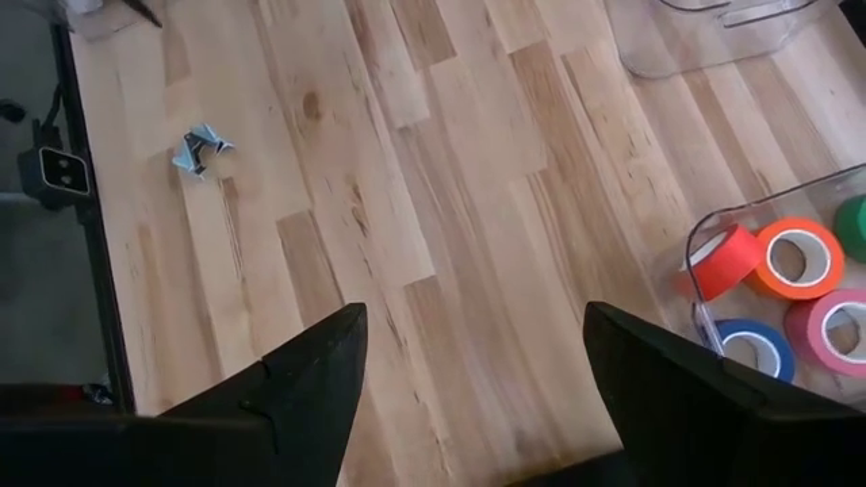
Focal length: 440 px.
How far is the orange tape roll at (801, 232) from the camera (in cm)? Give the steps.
True size ≈ 6.2 cm
Edges: (790, 299), (808, 219)
Apparent size = √((808 - 790)² + (299 - 219)²) = 82 px
Distance = focal length · true size / apparent size = 440 · 6.2 / 82 = 33.3 cm
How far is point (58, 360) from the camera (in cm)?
133.0
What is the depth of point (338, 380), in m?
0.084
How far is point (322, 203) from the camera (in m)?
0.419
